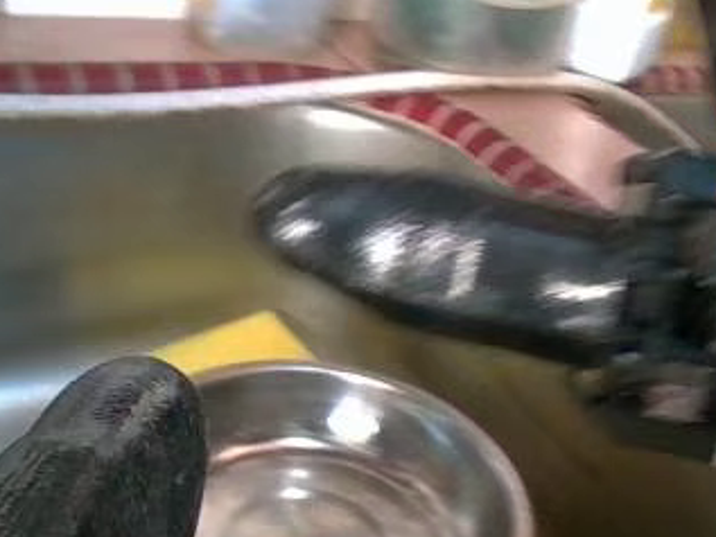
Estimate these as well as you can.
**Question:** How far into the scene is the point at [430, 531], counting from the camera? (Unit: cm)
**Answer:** Depth: 32.8 centimeters.

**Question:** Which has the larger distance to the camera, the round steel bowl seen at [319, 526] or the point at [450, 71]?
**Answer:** The point at [450, 71] sits farther back.

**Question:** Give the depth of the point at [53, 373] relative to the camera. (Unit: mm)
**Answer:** Looks like 428 millimeters.

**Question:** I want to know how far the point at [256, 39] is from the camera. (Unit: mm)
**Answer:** Depth: 431 millimeters.

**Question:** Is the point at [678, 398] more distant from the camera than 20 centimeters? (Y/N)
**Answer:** N.

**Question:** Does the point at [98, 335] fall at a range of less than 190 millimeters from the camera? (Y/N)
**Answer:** N.

